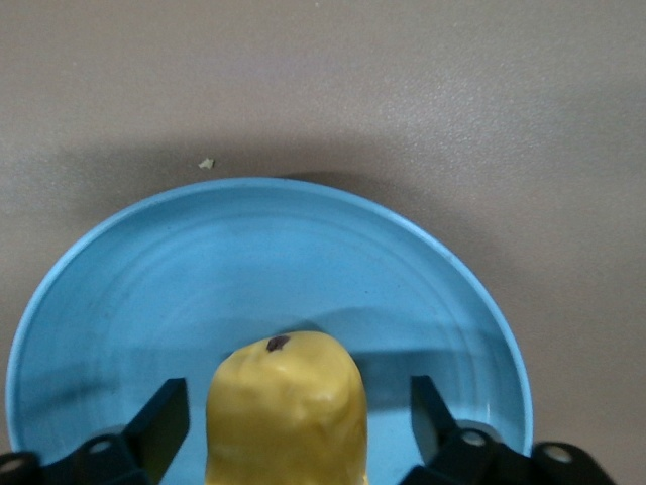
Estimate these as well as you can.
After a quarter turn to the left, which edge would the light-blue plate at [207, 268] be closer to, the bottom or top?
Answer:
Bottom.
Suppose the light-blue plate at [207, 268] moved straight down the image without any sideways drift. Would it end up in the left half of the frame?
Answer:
Yes.
